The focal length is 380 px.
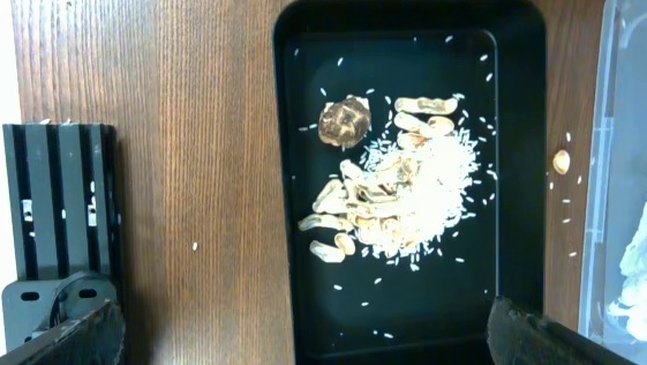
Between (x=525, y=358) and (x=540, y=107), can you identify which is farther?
(x=540, y=107)

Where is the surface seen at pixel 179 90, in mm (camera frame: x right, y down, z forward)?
(-102, -65, 261)

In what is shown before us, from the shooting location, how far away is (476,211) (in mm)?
306

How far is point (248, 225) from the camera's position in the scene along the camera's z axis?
27.8 cm

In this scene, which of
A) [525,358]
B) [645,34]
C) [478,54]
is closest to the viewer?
[525,358]

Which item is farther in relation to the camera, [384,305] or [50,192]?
[384,305]

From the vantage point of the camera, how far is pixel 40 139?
0.761ft

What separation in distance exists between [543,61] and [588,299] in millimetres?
213

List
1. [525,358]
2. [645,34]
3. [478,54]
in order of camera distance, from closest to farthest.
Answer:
1. [525,358]
2. [478,54]
3. [645,34]

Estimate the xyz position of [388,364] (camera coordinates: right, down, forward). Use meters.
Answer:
(0.051, 0.143, 0.294)

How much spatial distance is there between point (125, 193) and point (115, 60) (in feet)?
0.302

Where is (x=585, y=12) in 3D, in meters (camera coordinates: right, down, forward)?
(0.211, -0.137, 0.308)

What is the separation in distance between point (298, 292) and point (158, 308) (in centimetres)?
10.5

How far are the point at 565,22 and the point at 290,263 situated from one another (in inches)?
11.42

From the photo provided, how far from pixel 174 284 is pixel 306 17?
0.211 m

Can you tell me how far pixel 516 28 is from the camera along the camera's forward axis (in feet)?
0.900

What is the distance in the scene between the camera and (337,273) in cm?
29.2

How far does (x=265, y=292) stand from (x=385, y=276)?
3.74 inches

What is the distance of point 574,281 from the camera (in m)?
0.331

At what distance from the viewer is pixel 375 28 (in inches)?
10.73

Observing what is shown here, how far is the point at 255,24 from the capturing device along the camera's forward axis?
0.870 ft

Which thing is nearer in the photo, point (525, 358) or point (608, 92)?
point (525, 358)

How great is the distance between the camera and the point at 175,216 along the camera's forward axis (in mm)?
269
